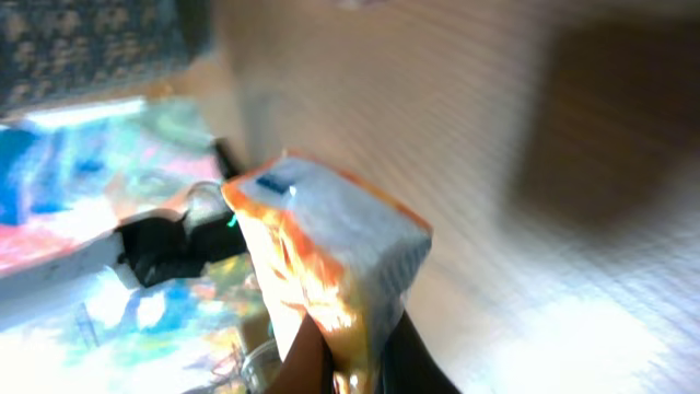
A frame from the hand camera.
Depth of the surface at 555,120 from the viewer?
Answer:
~10.3 cm.
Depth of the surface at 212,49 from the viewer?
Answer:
~47.1 cm.
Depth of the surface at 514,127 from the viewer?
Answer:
~11.5 cm.
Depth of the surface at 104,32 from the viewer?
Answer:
~37.6 cm.
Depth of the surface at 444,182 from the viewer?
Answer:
~15.2 cm.
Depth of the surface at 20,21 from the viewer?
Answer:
~33.3 cm.
